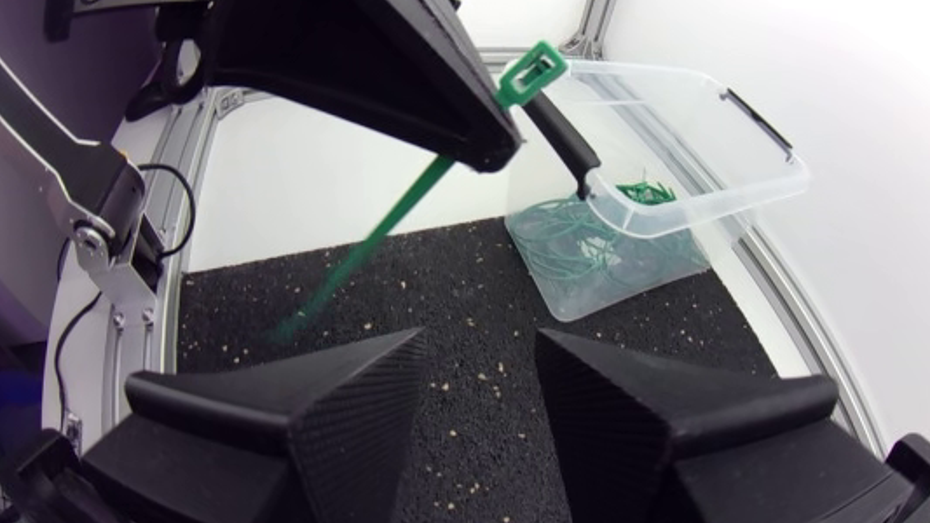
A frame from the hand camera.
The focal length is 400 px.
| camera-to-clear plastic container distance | 46.5 cm |
